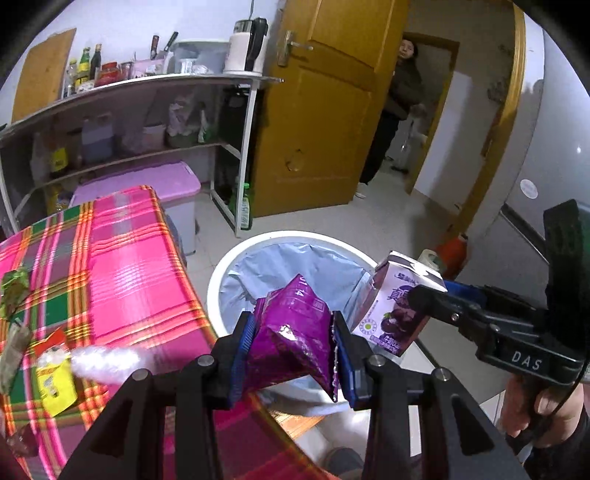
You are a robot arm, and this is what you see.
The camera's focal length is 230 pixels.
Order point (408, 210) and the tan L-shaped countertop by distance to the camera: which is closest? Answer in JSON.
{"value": null}

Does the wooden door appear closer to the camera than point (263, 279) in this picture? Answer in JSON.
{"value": false}

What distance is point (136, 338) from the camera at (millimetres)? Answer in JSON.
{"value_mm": 143}

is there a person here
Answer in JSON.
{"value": true}

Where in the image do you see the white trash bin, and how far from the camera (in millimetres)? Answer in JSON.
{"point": [221, 273], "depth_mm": 250}

